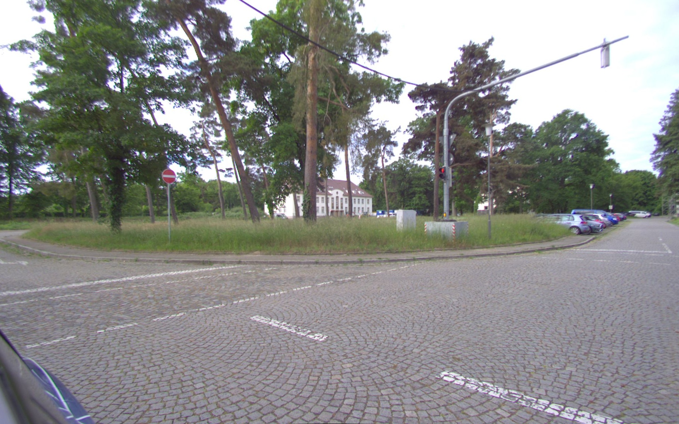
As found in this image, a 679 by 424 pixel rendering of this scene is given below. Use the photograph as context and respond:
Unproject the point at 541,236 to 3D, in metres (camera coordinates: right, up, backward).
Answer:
(10.56, -1.27, -17.98)

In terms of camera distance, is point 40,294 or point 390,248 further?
point 390,248

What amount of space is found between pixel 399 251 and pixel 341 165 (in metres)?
7.02

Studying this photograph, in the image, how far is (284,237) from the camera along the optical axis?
540 inches

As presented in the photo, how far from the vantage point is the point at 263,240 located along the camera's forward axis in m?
13.6

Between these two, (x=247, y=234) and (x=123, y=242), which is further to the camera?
(x=123, y=242)

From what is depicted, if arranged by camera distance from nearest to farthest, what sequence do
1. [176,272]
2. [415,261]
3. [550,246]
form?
1. [176,272]
2. [415,261]
3. [550,246]

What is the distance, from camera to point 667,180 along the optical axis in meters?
71.8

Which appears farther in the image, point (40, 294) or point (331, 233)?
point (331, 233)

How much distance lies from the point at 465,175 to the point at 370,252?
2074 centimetres

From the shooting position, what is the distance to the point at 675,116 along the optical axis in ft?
223

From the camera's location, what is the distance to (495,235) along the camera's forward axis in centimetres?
1610

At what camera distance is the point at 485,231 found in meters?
16.2

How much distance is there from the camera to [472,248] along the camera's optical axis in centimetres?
1466

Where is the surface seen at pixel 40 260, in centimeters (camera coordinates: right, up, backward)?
(-1139, -189, -1370)

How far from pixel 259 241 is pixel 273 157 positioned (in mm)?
16041

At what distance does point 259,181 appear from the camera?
68.8 meters

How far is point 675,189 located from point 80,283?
92.5 metres

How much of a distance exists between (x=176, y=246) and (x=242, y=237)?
2.73 metres

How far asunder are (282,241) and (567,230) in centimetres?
1863

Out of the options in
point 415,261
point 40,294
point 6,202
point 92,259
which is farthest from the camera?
point 6,202

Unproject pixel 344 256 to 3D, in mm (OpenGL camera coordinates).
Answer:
(363, -1635, -12995)

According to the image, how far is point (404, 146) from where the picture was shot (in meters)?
32.1
